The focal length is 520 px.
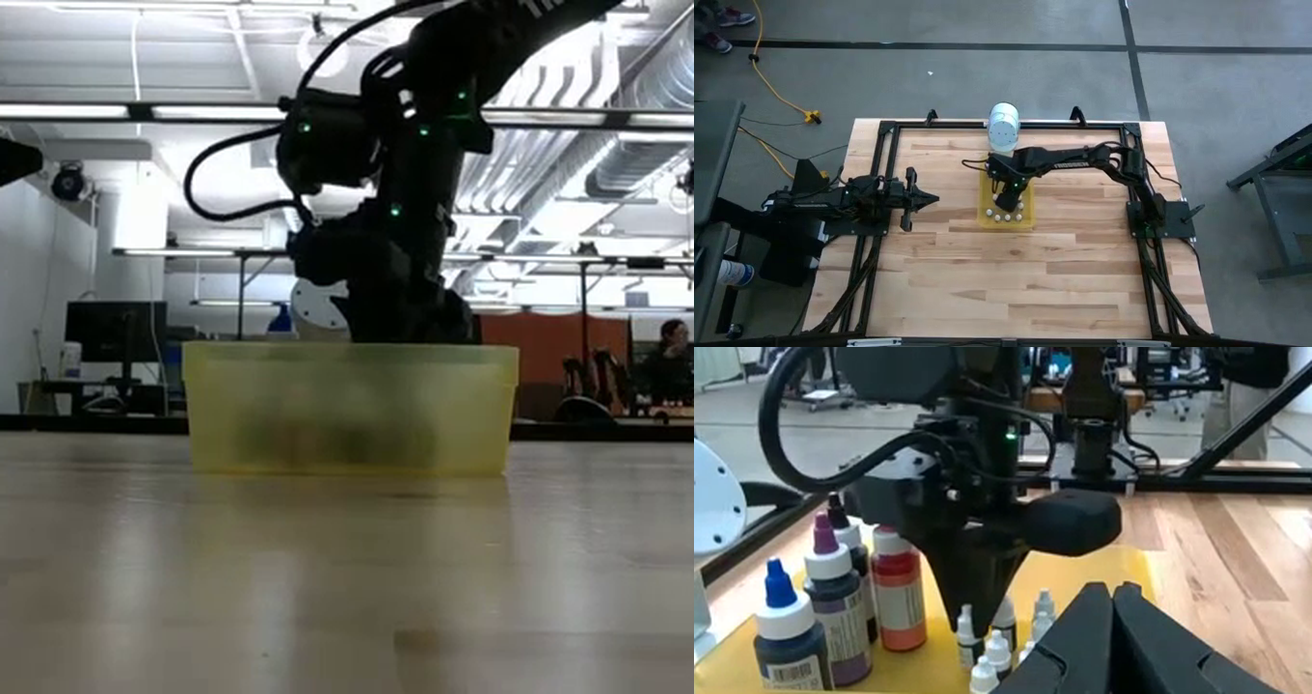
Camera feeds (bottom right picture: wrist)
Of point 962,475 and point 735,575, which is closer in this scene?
point 962,475

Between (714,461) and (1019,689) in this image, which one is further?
(714,461)

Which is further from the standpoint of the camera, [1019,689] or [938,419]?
[938,419]

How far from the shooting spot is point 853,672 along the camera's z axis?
0.37m

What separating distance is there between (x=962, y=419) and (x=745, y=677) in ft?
0.60

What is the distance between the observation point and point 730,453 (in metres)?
3.60

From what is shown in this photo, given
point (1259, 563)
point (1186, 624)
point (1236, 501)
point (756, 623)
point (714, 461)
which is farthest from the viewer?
point (1236, 501)

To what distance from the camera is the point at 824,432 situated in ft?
13.28

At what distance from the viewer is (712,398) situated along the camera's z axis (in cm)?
483.0

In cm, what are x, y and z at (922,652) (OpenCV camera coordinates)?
(-5.9, 10.0, 39.8)

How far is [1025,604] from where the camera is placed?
1.415 ft

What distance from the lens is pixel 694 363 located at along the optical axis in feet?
14.70

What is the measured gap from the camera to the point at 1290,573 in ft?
1.59

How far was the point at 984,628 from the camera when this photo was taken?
0.35 metres

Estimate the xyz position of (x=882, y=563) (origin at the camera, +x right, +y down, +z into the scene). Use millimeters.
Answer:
(-82, 31, 373)

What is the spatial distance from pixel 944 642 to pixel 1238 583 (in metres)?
0.28

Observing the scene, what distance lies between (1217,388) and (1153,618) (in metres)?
1.82

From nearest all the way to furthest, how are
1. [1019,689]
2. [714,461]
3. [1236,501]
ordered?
[1019,689]
[714,461]
[1236,501]

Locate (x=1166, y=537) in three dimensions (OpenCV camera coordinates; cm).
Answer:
(19.1, 2.0, 58.3)

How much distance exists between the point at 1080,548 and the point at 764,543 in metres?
0.46

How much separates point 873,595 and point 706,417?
15.516 feet

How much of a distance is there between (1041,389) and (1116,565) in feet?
4.49

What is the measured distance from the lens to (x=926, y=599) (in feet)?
1.46
